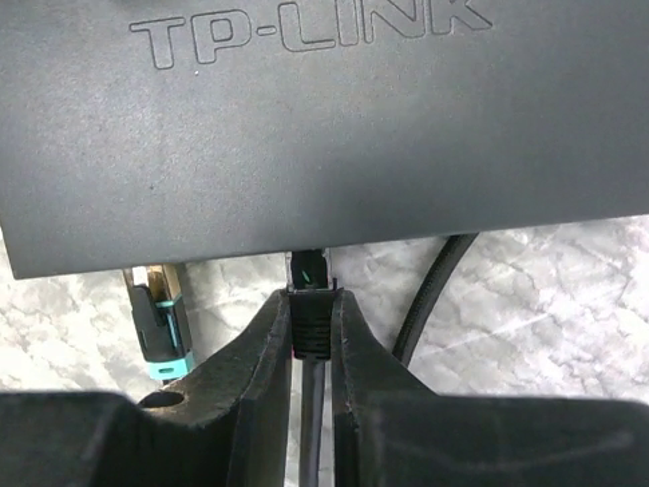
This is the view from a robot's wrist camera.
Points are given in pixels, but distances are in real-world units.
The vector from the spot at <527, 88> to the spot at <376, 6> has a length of 3.8 centimeters.
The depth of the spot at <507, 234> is 15.2 centimeters.
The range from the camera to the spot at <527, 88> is 11.5 centimeters.
